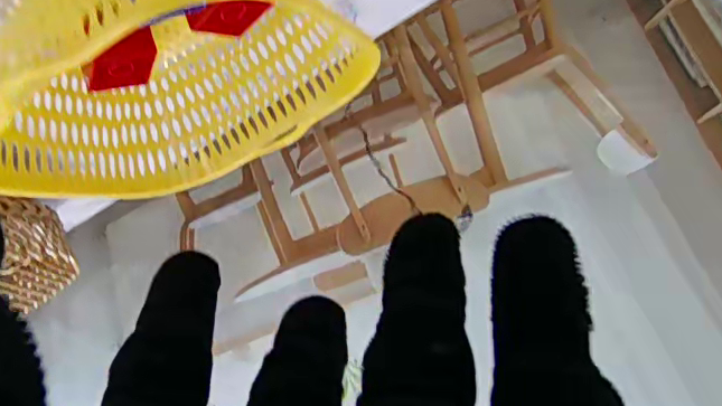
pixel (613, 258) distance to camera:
0.69 metres
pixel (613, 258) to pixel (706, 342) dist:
0.11 metres
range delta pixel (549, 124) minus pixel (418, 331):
0.61 metres
